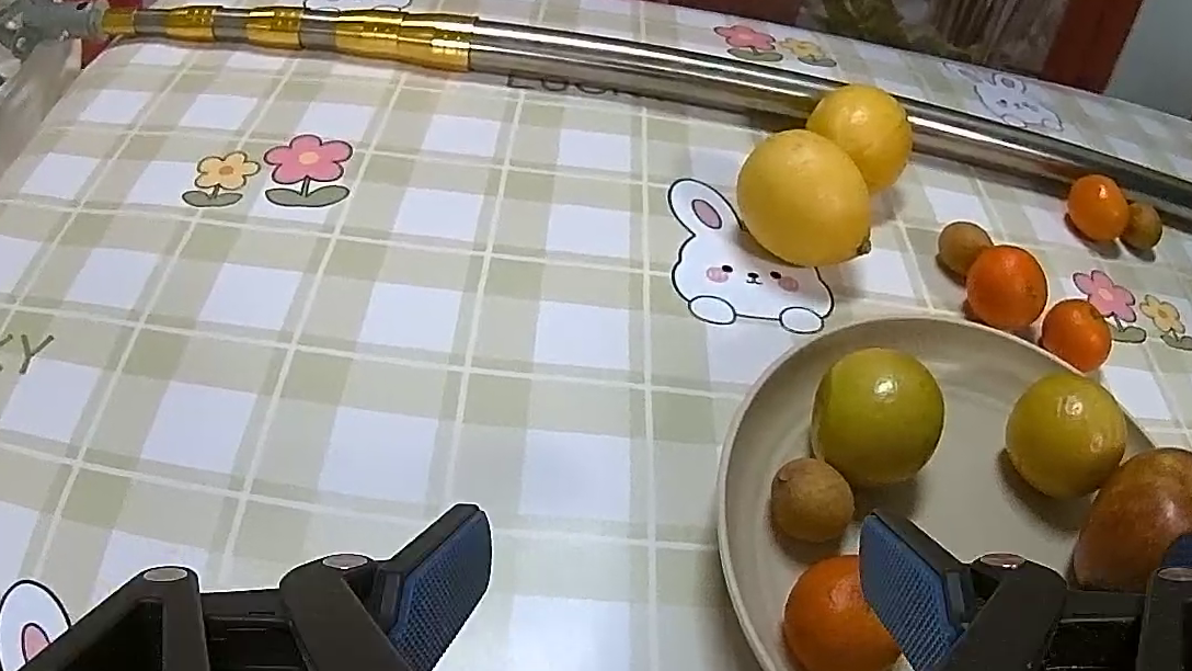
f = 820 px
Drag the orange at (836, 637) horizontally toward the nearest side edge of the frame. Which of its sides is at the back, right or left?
Left.
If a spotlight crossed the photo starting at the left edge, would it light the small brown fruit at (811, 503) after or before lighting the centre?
After.
